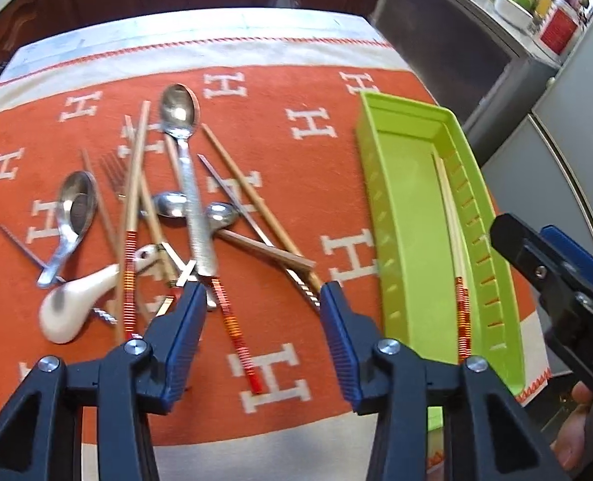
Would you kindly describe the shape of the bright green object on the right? It is a long rectangle with raised sides.
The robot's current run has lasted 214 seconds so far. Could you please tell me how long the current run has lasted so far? 214 seconds
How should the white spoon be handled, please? Please grip it gently and set it down softly, as it could chip or crack.
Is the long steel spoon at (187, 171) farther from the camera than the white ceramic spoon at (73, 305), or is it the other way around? The long steel spoon sits farther back.
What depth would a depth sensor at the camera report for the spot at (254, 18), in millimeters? Around 393 mm.
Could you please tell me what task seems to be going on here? Sorting utensils into a tray
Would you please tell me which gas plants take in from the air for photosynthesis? Carbon dioxide
